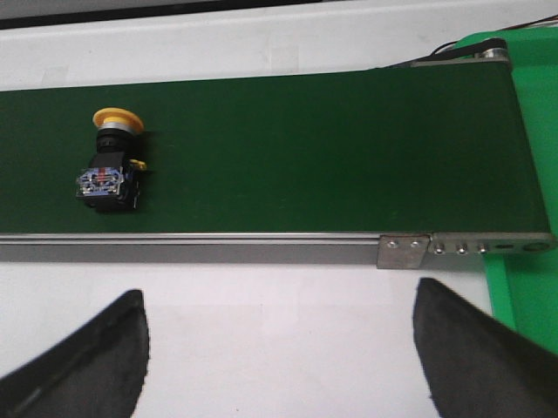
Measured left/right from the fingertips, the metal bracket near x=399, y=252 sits 8.6 centimeters to the right.
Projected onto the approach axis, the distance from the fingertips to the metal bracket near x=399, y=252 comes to 18.5 centimeters.
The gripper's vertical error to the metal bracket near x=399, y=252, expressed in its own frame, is 7.6 centimeters down.
